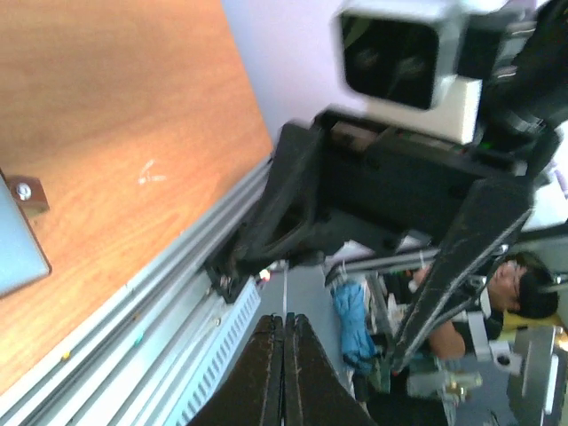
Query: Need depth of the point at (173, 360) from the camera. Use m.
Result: Around 0.349 meters.
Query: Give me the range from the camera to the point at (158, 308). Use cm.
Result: It's about 34.7 centimeters away.
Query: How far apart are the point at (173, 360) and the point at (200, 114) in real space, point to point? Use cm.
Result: Best guess: 32.1 centimeters.
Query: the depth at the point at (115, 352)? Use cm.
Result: Roughly 29.3 centimeters from the viewpoint.
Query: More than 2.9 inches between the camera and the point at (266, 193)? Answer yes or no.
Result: Yes
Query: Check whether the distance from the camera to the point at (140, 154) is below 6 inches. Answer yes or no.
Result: No
